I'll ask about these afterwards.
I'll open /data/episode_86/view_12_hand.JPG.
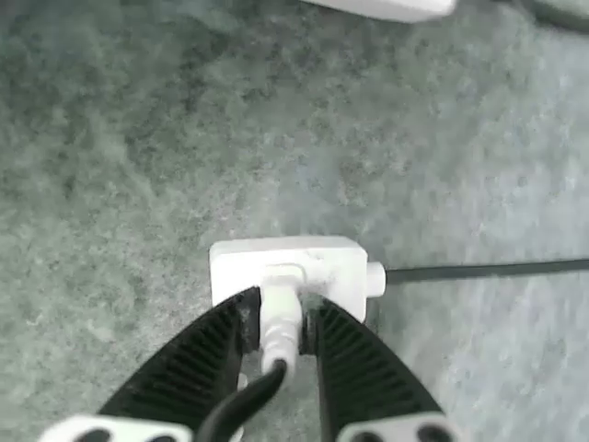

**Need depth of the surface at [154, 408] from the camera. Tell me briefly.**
It's 81 mm away.

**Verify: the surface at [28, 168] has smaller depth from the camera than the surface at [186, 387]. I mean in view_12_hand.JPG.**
Nope.

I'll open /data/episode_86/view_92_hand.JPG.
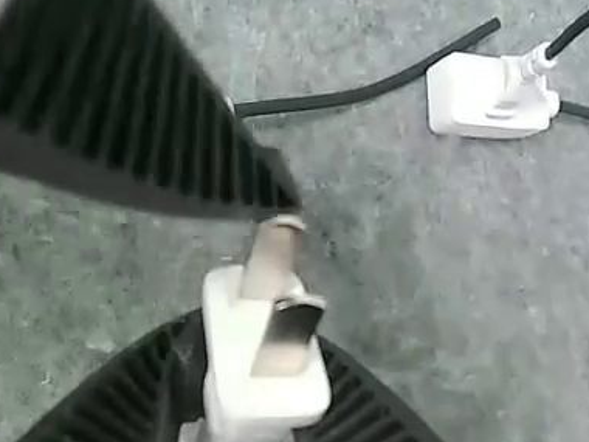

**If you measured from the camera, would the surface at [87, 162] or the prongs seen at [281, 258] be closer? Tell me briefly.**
Closer: the surface at [87, 162]

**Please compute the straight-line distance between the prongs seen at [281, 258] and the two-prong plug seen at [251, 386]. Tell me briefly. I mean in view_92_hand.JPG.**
Best guess: 20 mm.

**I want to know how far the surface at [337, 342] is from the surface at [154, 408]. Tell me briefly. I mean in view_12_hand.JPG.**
It comes to 44 mm.

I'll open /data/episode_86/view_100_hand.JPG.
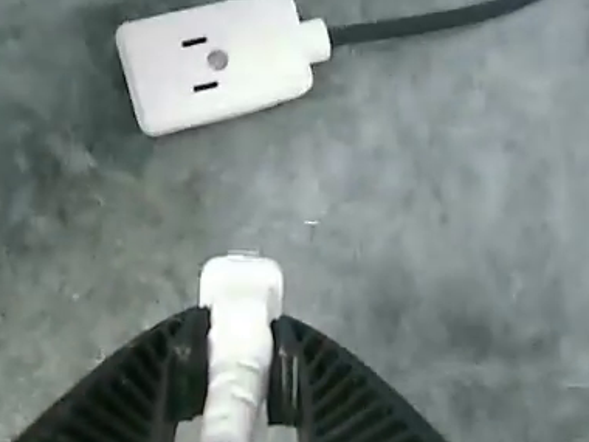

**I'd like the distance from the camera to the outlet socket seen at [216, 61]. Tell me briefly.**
It's about 189 mm away.

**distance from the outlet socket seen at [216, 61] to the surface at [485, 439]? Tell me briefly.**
~146 mm

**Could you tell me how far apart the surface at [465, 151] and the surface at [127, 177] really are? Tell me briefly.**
Somewhere around 104 mm.

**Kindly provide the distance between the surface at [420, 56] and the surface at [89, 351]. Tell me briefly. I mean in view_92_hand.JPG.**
Close to 182 mm.

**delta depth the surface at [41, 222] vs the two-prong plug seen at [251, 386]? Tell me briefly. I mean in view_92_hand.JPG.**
Estimated 137 mm.

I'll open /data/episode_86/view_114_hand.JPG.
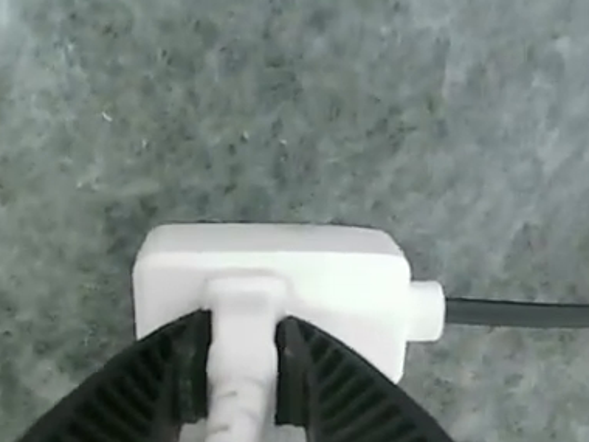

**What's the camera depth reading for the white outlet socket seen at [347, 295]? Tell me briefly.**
The camera is 127 mm from the white outlet socket seen at [347, 295].

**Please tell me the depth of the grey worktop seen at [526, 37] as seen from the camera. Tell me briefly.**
That's 119 mm.

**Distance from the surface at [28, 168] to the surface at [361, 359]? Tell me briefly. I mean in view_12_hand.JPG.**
About 99 mm.

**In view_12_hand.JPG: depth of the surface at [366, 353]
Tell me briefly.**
98 mm from the camera.

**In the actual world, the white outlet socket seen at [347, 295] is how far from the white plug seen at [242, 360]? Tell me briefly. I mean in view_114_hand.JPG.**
About 23 mm apart.

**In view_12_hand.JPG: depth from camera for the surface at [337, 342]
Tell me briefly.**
The depth is 103 mm.

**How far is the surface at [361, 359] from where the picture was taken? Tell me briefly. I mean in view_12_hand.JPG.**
Around 96 mm.

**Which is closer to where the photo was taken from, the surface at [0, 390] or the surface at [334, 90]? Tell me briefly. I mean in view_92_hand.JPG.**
The closer one is the surface at [0, 390].

